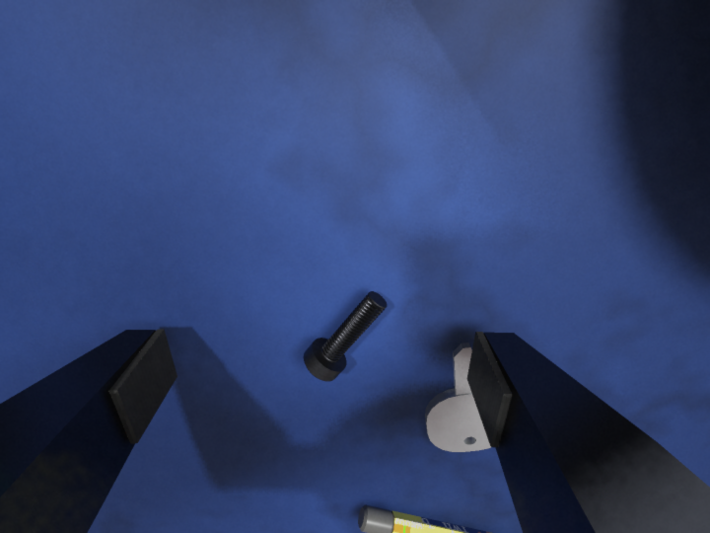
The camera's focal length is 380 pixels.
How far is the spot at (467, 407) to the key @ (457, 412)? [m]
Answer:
0.004 m
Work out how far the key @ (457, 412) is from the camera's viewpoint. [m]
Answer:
0.118 m
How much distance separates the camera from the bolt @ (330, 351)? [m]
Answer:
0.101 m
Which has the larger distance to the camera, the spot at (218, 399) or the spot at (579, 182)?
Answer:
the spot at (218, 399)
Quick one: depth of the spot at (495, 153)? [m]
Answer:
0.083 m
